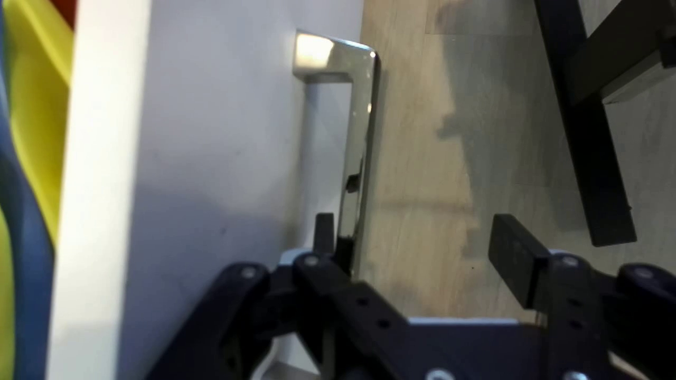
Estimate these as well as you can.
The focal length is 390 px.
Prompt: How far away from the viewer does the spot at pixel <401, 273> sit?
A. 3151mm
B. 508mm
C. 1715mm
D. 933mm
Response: D

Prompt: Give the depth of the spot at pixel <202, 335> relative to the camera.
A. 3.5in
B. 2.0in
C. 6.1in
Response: A

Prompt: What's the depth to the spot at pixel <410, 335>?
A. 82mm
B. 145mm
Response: A

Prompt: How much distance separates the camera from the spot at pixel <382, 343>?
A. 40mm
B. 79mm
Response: B

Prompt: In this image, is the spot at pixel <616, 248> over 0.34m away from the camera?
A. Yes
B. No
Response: A

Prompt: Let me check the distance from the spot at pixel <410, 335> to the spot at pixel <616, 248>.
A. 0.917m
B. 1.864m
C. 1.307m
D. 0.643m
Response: A

